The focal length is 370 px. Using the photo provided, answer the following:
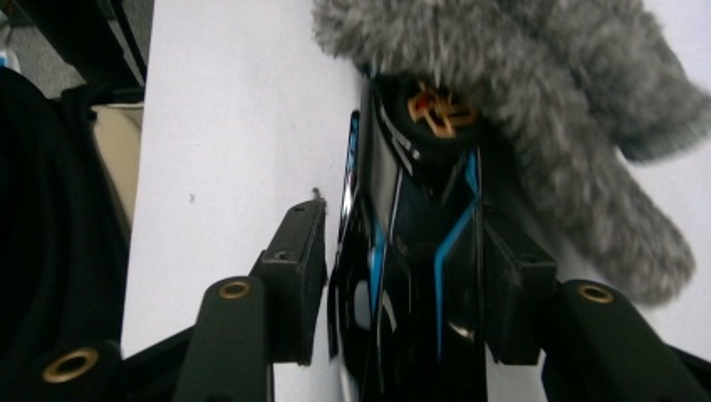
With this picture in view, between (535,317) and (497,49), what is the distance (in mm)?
59

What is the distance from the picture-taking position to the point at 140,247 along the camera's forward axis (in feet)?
0.468

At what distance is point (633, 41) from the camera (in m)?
0.080

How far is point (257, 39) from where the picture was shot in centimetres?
17.2

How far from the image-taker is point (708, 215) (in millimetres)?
141

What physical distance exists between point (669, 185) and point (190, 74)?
21.0 centimetres

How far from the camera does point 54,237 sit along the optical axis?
215 millimetres

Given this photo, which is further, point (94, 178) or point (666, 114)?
point (94, 178)

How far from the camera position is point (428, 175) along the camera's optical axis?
7.9cm

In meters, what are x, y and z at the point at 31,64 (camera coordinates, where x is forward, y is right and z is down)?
(0.999, -0.893, -0.377)

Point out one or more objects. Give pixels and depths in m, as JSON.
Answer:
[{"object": "cloth", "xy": [537, 101], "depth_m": 0.085}]

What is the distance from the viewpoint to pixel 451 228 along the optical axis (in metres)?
0.077

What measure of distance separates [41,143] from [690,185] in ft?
1.159

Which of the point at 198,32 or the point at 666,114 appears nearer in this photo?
the point at 666,114

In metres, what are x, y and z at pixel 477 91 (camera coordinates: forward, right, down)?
(0.088, 0.029, -0.027)

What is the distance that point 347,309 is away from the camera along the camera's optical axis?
85 millimetres

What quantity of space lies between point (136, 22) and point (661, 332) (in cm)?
129.2

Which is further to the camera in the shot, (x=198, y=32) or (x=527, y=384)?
(x=198, y=32)
